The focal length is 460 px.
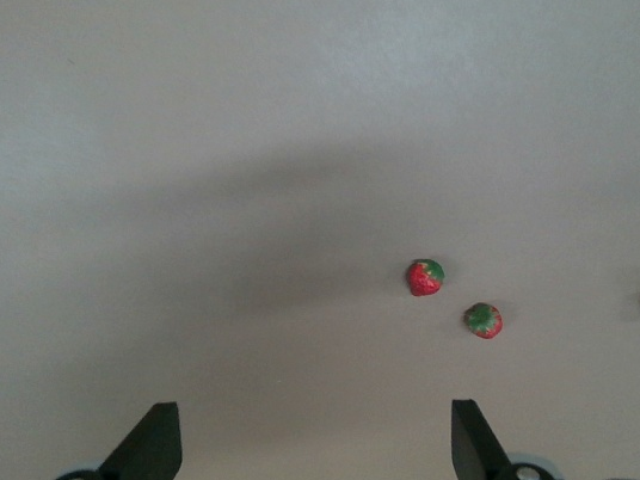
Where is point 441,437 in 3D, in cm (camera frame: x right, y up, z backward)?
(13.2, -21.5, -49.2)

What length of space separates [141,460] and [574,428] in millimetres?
500

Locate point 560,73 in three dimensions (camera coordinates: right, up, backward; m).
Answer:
(0.205, 0.142, -0.380)

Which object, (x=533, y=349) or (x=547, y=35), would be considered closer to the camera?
(x=547, y=35)

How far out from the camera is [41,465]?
1.773 feet

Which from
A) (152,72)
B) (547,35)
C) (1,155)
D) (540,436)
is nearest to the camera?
(547,35)

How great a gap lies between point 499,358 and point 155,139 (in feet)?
1.294

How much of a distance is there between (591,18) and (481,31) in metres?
0.091

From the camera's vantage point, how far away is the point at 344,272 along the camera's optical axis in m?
0.446

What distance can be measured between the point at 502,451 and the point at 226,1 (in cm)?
39.0

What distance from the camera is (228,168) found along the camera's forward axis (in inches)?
16.73

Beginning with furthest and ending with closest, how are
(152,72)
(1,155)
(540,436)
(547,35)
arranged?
(540,436) → (1,155) → (152,72) → (547,35)

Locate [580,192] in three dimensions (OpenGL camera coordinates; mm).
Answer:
(238, 43, -407)

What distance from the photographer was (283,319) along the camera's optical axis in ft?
1.523

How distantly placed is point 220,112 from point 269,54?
2.60 inches

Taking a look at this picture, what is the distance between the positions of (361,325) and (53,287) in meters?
0.310

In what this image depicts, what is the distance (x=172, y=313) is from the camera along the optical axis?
472 millimetres

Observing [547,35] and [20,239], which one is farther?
[20,239]

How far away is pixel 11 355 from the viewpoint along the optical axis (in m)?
0.500

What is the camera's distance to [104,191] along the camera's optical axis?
17.33 inches

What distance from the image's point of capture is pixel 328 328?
0.464m

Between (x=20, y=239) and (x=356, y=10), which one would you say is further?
(x=20, y=239)

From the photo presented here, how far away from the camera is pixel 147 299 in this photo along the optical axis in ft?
1.540
